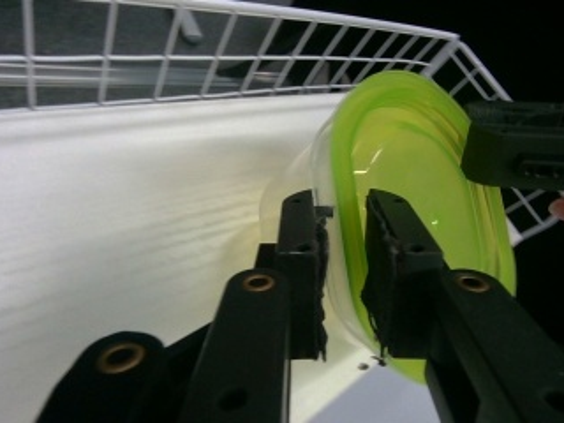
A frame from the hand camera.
measured distance the surface at (543, 356) to the surface at (355, 106):
91 mm.
the surface at (355, 106) z distance from camera:
121 mm.
proximity winner the surface at (494, 133) vs the surface at (263, 302):
The surface at (263, 302).
dist the surface at (263, 302) to the surface at (293, 270):
14 mm.
camera-to-surface at (455, 388) distance:
62 mm.
the surface at (543, 356) camera range:
47 mm.
